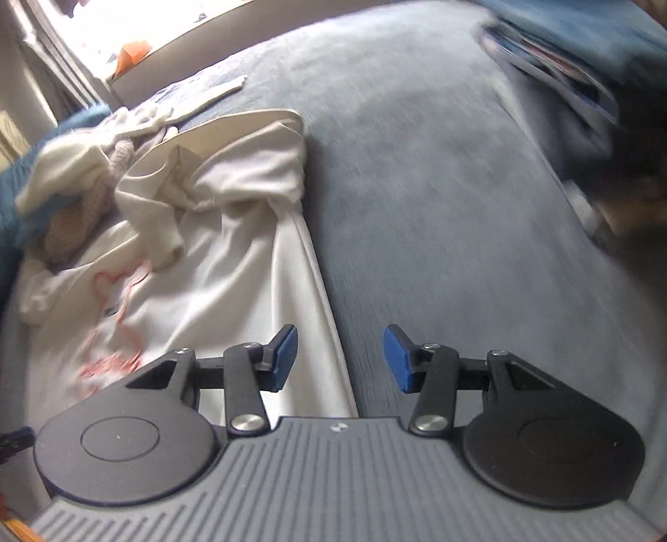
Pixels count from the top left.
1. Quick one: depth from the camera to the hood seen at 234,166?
320 millimetres
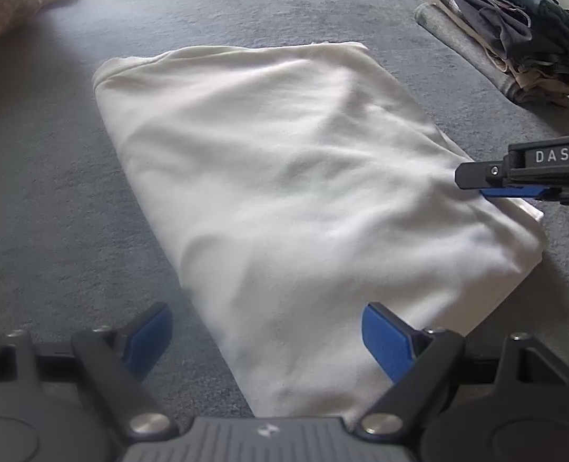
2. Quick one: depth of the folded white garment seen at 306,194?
230 millimetres
